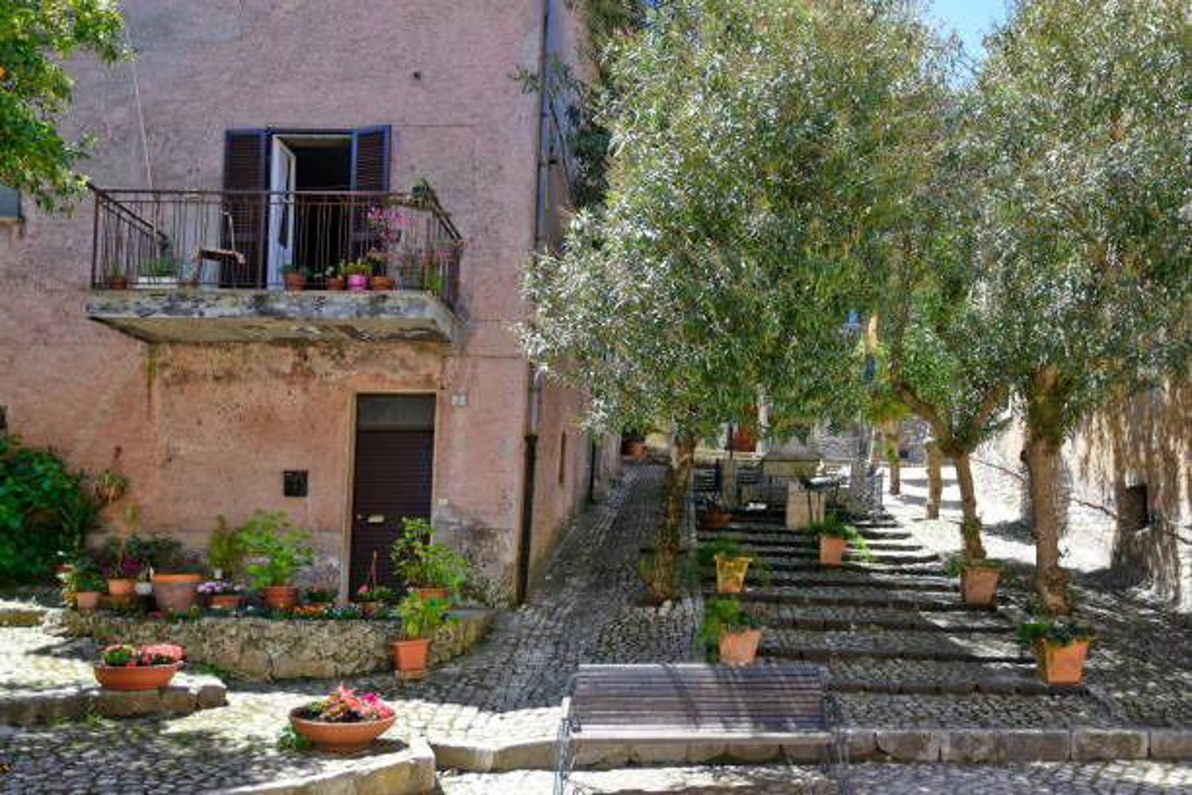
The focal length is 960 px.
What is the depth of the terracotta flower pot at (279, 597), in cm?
1027.3
